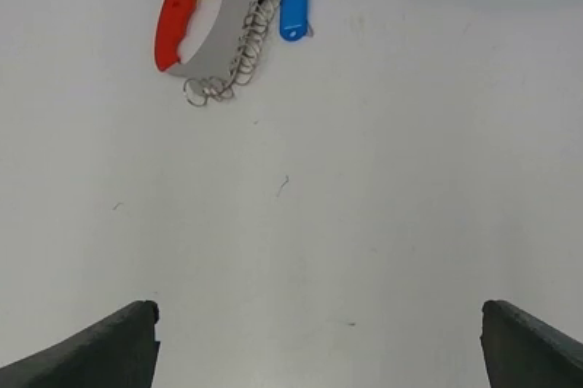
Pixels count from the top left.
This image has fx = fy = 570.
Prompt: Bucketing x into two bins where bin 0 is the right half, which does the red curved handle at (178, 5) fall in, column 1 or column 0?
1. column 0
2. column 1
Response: 2

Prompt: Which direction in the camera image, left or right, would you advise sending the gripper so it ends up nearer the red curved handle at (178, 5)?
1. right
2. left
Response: 2

